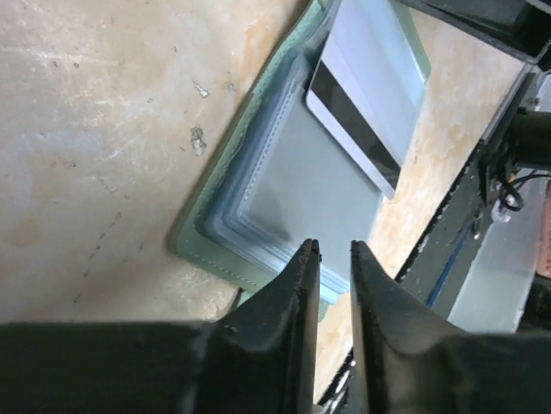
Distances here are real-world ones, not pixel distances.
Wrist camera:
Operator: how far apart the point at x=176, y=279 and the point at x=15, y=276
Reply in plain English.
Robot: Straight line: 1.8 in.
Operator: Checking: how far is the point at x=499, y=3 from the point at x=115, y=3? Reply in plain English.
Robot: Close to 6.5 in.
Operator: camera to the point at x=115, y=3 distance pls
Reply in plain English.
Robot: It's 4.2 in away.
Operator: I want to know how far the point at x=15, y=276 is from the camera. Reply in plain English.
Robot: Close to 4.1 in.
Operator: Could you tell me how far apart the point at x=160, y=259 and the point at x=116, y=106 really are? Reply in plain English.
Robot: I get 1.8 in.
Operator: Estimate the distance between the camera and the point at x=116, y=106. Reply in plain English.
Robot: Roughly 4.4 in from the viewpoint.
